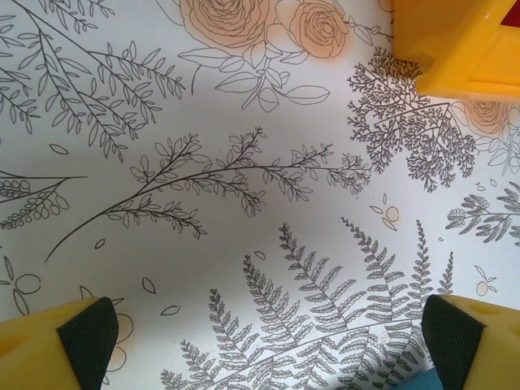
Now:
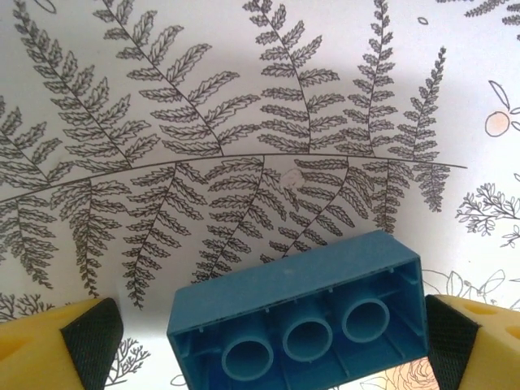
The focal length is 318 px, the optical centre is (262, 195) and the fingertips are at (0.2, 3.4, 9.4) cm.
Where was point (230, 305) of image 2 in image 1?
out of view
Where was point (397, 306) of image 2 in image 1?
out of view
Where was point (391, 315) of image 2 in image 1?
out of view
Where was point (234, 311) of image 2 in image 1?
out of view
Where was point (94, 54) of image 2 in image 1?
[283, 279]
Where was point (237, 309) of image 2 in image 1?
out of view
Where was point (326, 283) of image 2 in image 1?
out of view
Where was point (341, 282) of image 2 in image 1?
out of view
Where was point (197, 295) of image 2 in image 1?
out of view
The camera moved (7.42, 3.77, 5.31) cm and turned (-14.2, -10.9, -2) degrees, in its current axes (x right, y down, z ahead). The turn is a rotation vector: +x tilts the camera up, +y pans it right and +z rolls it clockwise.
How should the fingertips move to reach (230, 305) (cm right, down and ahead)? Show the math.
Match in image 1: out of view, so can't triangulate
Estimated depth ≈ 8.1 cm
Right of the camera = (x − centre x) × depth ÷ focal length = (230 − 262) × 8.1 ÷ 318 = -0.8 cm
Down from the camera = (y − centre y) × depth ÷ focal length = (305 − 195) × 8.1 ÷ 318 = 2.8 cm
Offset = (right, down, depth) − fingertips = (-0.8, 2.8, 8.1) − (0.2, 3.4, 9.4) = (-1.0, -0.6, -1.3) cm
Between the fingers? maybe
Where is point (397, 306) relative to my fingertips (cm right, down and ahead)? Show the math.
Match in image 1: out of view, so can't triangulate
Estimated depth ≈ 9.2 cm
Right of the camera = (x − centre x) × depth ÷ focal length = (397 − 262) × 9.2 ÷ 318 = 3.9 cm
Down from the camera = (y − centre y) × depth ÷ focal length = (306 − 195) × 9.2 ÷ 318 = 3.2 cm
Offset = (right, down, depth) − fingertips = (3.9, 3.2, 9.2) − (0.2, 3.4, 9.4) = (3.7, -0.2, -0.2) cm
Between the fingers? maybe
